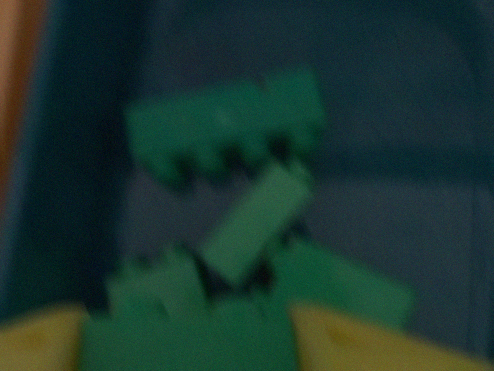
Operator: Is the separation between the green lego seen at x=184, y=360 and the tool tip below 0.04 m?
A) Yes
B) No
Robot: A
